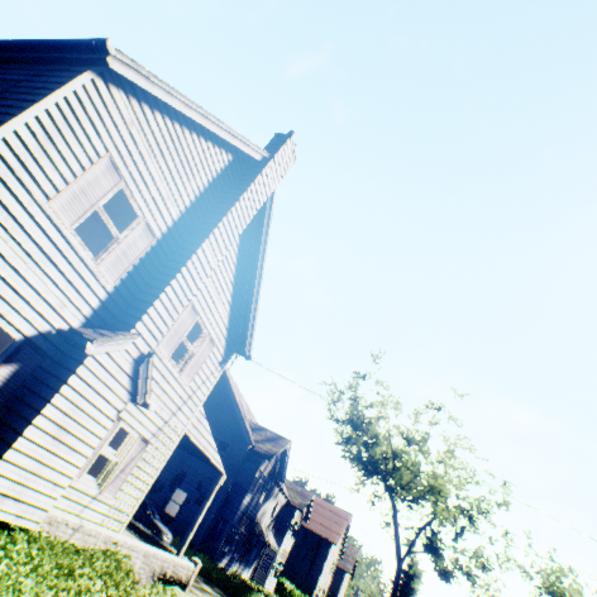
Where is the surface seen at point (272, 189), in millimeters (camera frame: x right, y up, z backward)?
(-895, 3594, -12900)

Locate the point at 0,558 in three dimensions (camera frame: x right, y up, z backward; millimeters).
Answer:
(-5223, -4503, -7106)

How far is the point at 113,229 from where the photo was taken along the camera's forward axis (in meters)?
8.45

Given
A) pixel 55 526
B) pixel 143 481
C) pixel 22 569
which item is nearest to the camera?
pixel 22 569

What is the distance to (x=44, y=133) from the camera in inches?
256

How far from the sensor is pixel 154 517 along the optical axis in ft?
73.1

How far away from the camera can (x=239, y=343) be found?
15.1 m

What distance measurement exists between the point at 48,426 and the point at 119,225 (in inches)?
235

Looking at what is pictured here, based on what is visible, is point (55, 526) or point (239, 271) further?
point (239, 271)

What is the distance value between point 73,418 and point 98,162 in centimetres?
520

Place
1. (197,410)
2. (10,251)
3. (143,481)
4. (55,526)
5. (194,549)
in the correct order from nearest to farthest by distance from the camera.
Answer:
(10,251) → (55,526) → (143,481) → (197,410) → (194,549)

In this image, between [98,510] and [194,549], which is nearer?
[98,510]

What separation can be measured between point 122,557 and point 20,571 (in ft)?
16.3

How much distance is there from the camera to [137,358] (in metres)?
9.42

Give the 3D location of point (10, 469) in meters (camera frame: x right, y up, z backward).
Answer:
(-5.23, -3.08, -7.25)

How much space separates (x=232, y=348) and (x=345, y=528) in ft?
166

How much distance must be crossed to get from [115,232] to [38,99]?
289 centimetres

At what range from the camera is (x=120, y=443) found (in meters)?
11.2

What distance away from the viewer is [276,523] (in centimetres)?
3894

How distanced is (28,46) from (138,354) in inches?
268

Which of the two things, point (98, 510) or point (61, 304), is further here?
point (98, 510)

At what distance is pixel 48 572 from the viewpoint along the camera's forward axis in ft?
26.3

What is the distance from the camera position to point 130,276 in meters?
9.26
